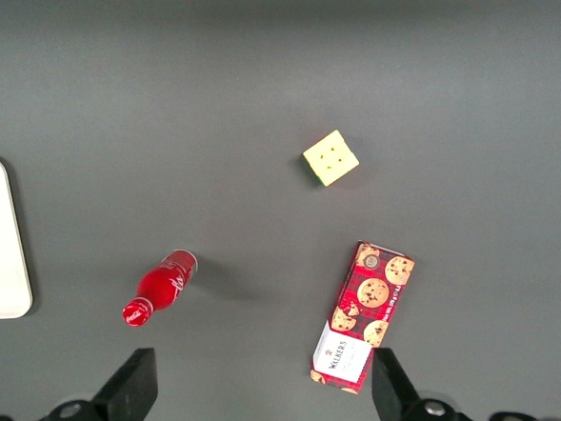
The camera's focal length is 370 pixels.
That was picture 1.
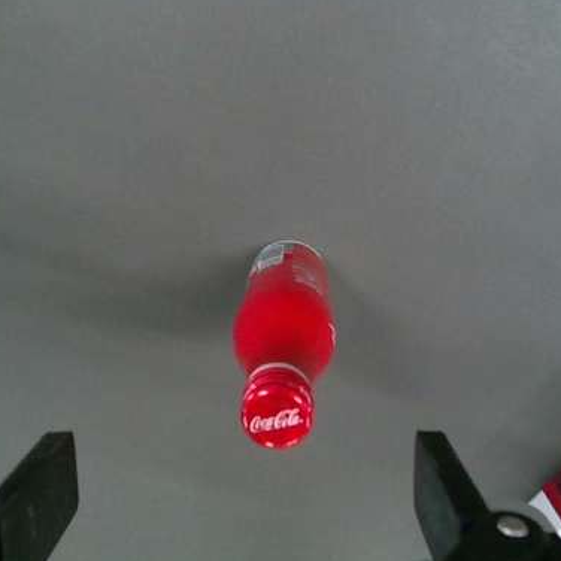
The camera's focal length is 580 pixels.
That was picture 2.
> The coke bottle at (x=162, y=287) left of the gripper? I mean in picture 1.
Yes
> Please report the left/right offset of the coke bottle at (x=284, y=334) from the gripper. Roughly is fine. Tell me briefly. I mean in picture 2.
About 13 mm right.
